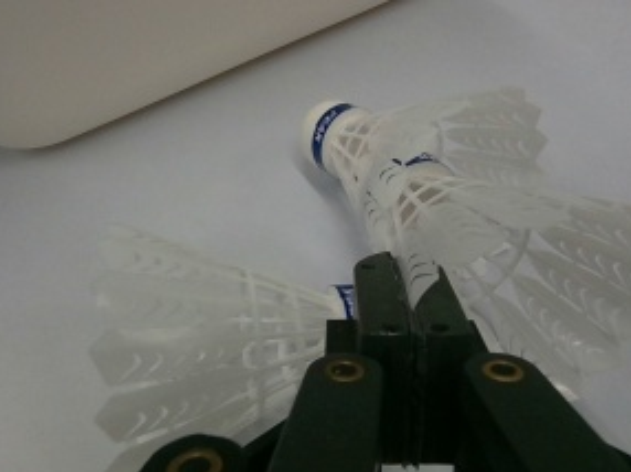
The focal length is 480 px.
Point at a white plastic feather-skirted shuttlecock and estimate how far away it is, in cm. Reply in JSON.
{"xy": [552, 256], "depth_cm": 11.8}
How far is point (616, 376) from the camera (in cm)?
12.7
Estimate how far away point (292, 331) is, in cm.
11.6
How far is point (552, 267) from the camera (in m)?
0.12
